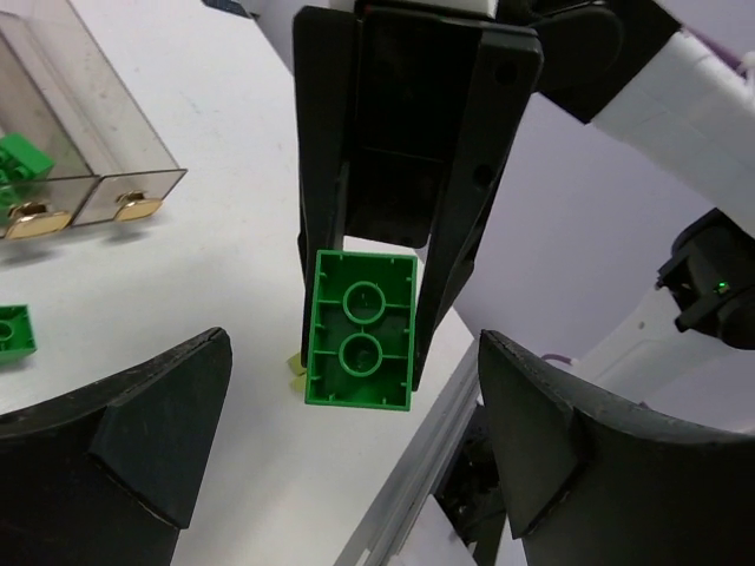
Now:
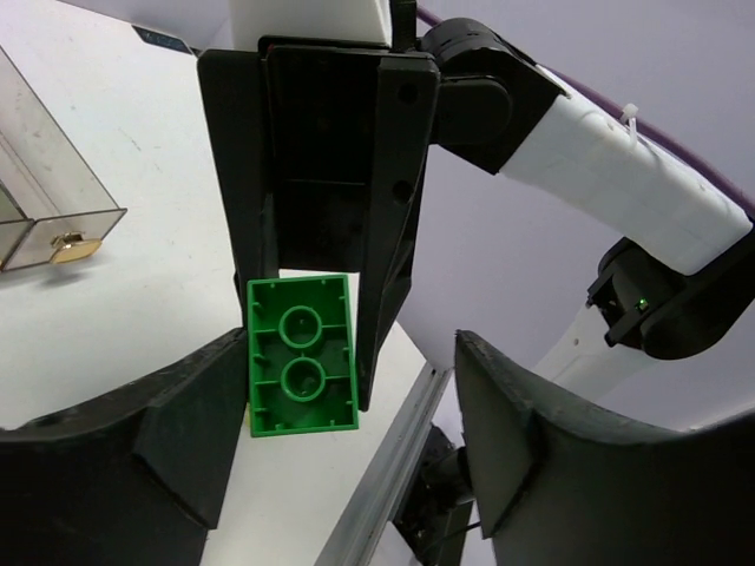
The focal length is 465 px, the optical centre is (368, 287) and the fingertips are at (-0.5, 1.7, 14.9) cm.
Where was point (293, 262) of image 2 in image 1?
[356, 230]
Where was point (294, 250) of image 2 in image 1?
[359, 219]
